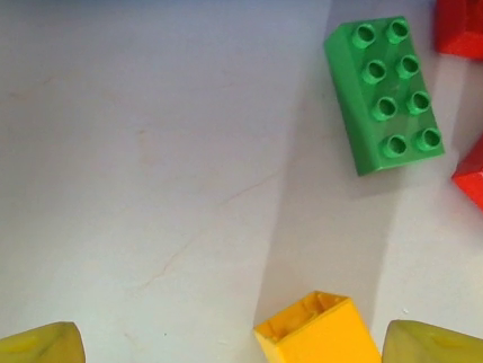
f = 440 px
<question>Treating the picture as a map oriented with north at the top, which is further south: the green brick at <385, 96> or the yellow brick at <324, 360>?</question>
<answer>the yellow brick</answer>
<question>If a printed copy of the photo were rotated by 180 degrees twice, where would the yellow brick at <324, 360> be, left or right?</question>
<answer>right</answer>
